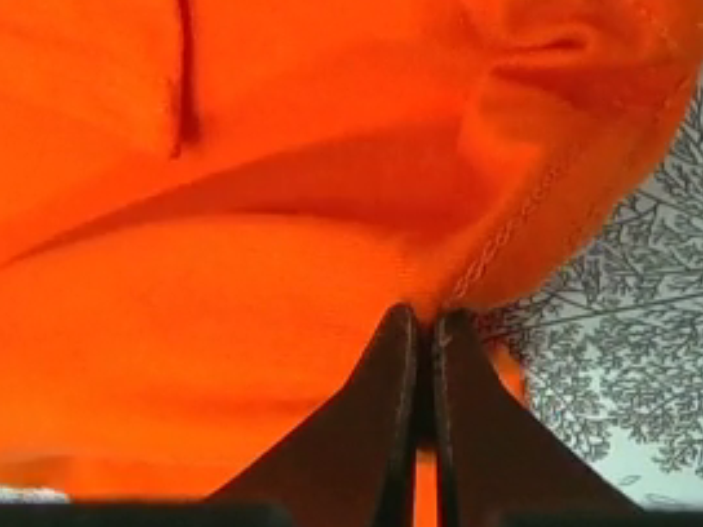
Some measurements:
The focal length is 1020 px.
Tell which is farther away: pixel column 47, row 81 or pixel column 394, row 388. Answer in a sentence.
In this photo, of pixel column 47, row 81 and pixel column 394, row 388, the more distant one is pixel column 47, row 81.

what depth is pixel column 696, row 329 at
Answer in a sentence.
Looking through the camera, pixel column 696, row 329 is about 8.2 inches away.

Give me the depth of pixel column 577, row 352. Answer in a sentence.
Looking through the camera, pixel column 577, row 352 is about 8.8 inches away.

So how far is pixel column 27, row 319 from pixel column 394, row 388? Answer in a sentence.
Going straight from pixel column 27, row 319 to pixel column 394, row 388 covers 6.7 inches.

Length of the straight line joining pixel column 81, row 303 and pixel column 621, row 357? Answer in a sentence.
From pixel column 81, row 303 to pixel column 621, row 357 it is 4.9 inches.

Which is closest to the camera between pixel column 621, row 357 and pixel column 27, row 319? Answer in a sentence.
Out of pixel column 621, row 357 and pixel column 27, row 319, closest to the camera is pixel column 621, row 357.

